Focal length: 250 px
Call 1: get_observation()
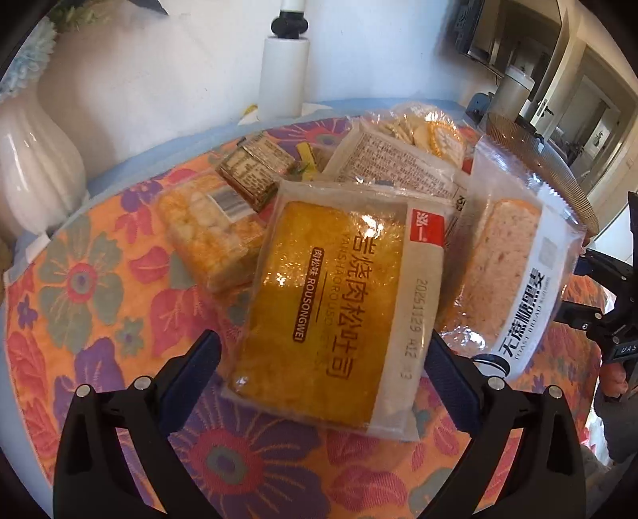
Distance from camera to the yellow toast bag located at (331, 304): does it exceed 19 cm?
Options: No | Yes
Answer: No
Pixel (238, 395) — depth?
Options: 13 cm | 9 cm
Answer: 9 cm
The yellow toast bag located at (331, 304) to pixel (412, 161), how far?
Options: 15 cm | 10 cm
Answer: 10 cm
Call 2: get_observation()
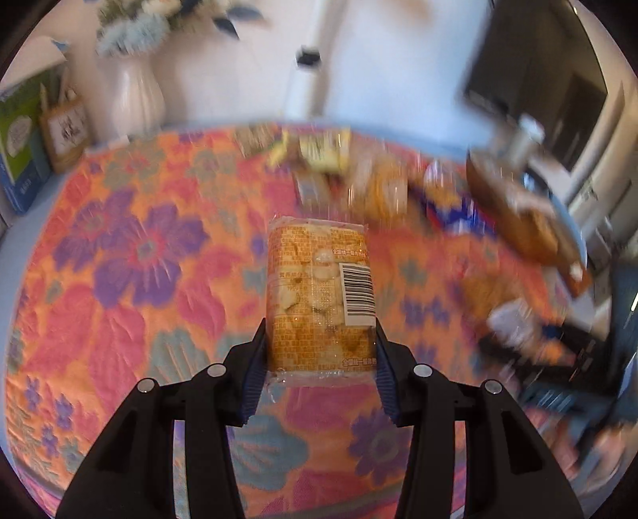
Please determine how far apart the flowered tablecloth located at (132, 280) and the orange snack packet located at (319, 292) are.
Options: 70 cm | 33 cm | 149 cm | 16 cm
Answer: 16 cm
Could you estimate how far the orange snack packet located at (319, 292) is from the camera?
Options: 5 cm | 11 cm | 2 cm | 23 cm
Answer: 11 cm
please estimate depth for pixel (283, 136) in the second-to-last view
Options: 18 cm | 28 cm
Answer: 18 cm
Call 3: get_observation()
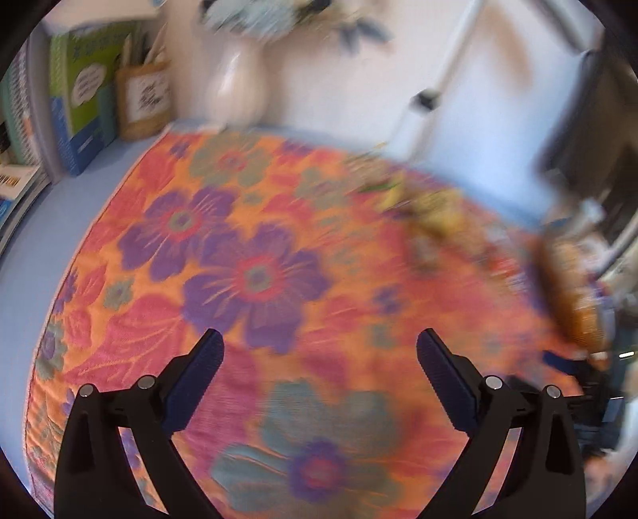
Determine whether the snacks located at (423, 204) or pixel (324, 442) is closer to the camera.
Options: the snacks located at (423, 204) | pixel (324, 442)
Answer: pixel (324, 442)
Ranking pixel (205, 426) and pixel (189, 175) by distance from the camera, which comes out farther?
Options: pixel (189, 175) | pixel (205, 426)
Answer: pixel (189, 175)
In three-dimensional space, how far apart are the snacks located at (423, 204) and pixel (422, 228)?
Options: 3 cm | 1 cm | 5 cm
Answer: 3 cm
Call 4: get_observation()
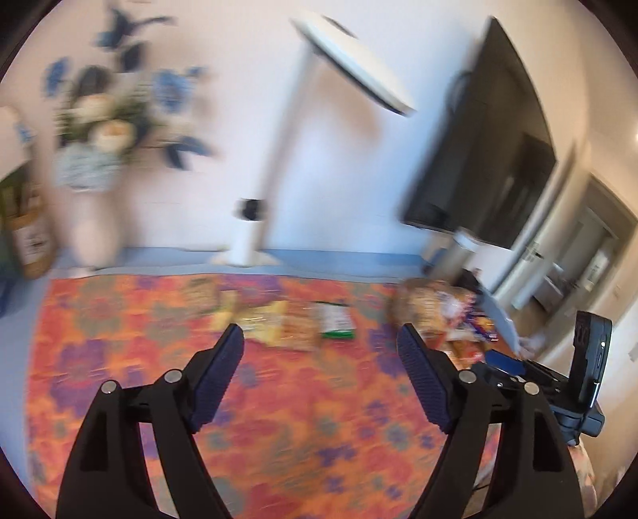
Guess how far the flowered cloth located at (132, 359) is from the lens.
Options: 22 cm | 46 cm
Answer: 22 cm
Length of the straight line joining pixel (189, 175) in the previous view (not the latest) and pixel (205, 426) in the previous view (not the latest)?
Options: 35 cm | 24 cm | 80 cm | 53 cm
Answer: 24 cm
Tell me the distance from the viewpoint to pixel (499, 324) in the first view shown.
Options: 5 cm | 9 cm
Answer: 9 cm
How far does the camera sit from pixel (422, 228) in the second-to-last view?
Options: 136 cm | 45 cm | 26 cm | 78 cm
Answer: 26 cm
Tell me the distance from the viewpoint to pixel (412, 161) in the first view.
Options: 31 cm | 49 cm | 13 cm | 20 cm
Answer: 13 cm
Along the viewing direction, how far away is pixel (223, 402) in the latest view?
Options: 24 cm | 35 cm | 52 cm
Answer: 24 cm
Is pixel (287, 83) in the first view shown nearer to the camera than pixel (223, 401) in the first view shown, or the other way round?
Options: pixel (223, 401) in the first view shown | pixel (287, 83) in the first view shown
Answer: pixel (223, 401) in the first view shown
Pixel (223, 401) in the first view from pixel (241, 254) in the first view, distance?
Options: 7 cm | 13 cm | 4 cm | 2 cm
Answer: 7 cm
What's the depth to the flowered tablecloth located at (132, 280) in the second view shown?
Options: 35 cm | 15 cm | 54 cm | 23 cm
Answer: 15 cm
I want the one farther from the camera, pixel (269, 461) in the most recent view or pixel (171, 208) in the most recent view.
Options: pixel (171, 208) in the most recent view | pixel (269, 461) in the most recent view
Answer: pixel (171, 208) in the most recent view
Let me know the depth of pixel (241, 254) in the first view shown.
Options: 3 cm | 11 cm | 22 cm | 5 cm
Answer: 11 cm
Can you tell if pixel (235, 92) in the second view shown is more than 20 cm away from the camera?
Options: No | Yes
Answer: Yes
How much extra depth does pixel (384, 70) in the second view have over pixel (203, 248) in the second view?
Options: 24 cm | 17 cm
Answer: 17 cm
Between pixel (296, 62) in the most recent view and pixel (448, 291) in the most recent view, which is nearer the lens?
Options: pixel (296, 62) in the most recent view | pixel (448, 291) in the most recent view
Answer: pixel (296, 62) in the most recent view
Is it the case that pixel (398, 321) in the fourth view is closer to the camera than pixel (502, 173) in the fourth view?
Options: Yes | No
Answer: Yes
